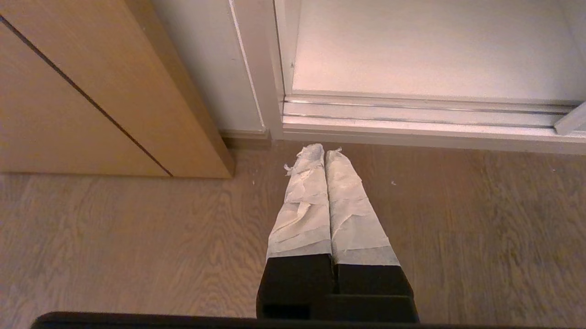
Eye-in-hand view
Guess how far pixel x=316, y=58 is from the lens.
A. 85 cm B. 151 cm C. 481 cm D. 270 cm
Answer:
A. 85 cm
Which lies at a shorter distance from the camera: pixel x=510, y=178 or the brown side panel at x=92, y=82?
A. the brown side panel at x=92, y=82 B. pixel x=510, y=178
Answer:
A. the brown side panel at x=92, y=82
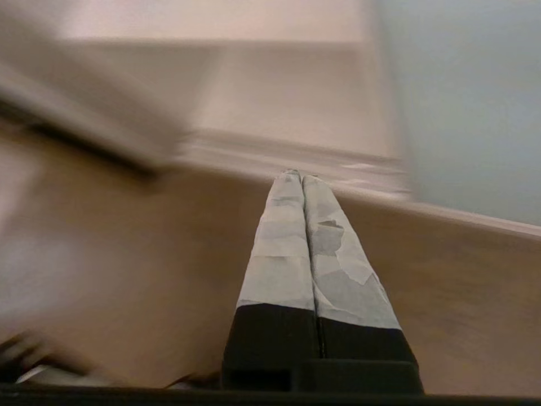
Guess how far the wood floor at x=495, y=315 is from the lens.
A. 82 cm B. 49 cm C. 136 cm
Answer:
A. 82 cm
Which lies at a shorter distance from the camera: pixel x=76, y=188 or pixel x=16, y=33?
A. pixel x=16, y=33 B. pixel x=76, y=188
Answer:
A. pixel x=16, y=33
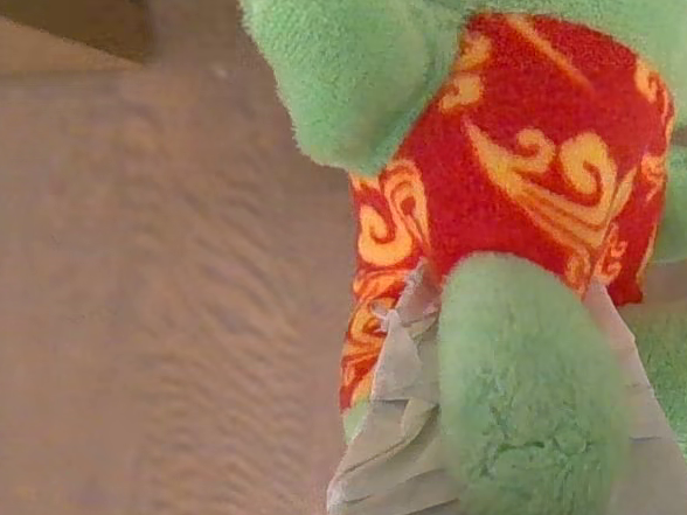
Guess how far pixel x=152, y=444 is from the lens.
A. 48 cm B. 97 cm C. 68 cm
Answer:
C. 68 cm
